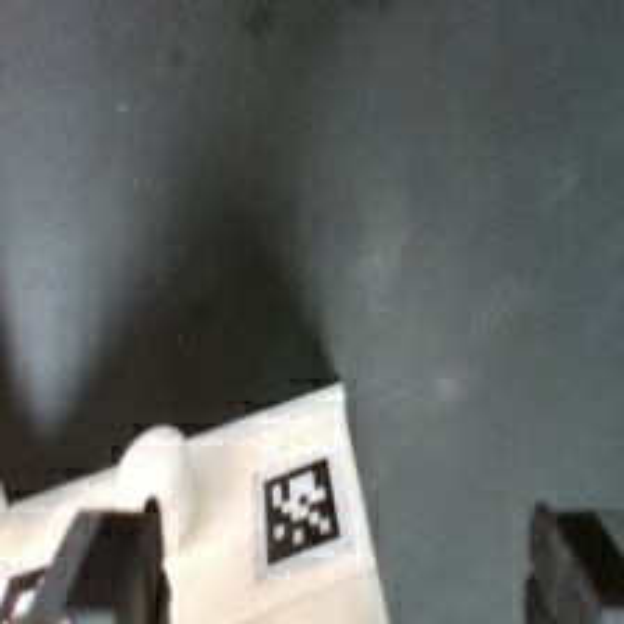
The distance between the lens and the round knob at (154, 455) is 0.119 meters.
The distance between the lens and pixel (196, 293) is 0.140 meters.
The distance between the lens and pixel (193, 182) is 0.131 meters.
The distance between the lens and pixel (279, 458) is 0.140 meters.
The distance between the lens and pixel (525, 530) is 0.189 meters.
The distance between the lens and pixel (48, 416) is 0.143 meters.
